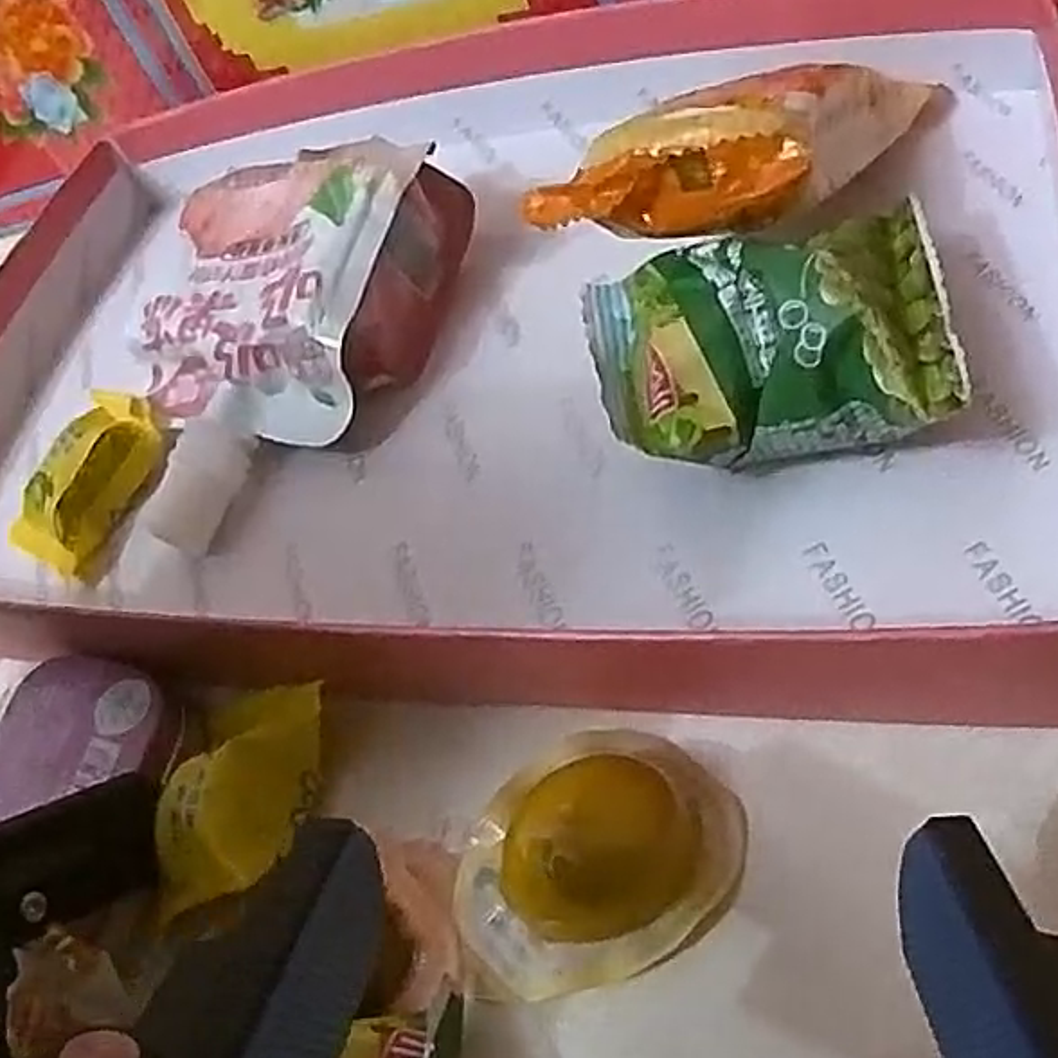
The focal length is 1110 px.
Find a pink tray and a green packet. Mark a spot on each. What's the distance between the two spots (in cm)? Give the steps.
Pink tray: pixel (934, 583), depth ≈ 17.1 cm
Green packet: pixel (735, 348), depth ≈ 17.9 cm
Difference in the image plane ≈ 5.0 cm
Depth difference = 17.9 − 17.1 = 0.8 cm
Distance = √(difference in the image plane² + depth difference²) = √(5.0² + 0.8²) = 5.1 cm
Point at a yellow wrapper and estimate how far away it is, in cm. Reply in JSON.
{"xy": [236, 803], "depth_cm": 16.5}
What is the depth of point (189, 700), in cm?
19.3
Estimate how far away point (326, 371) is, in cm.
21.5
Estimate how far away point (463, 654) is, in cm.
16.2
